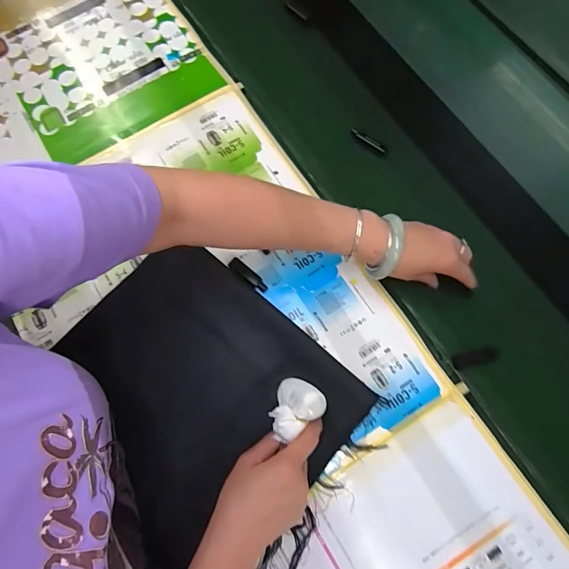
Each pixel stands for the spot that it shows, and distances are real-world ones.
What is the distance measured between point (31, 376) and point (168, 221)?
158mm

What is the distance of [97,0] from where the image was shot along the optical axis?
570 millimetres

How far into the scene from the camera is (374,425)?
408 mm

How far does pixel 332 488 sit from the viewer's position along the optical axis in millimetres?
391

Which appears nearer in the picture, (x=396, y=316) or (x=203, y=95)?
(x=396, y=316)

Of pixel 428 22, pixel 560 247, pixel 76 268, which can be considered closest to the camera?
pixel 76 268

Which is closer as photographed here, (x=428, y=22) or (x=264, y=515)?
(x=264, y=515)

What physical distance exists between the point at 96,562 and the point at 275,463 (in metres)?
0.154

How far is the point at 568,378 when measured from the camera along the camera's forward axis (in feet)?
1.570

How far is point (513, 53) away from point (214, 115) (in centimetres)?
45.9

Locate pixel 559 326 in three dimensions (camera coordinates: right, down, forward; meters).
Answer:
(0.364, 0.056, 0.501)

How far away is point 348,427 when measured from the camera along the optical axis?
1.327ft

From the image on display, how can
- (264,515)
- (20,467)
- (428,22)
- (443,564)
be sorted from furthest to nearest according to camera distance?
(428,22) > (443,564) > (264,515) > (20,467)

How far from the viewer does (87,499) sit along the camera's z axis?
0.253 metres

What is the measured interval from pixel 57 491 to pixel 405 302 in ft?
1.274

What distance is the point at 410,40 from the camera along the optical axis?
0.571 metres

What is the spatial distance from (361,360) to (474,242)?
247mm

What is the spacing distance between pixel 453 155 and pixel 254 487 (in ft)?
1.663

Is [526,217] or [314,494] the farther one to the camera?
[526,217]

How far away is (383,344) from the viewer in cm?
43.2

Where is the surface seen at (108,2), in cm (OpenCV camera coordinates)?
(-27.6, -44.1, 57.0)

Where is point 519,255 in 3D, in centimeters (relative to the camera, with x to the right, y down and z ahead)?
(32.2, -4.1, 51.9)

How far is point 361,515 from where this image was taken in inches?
15.16
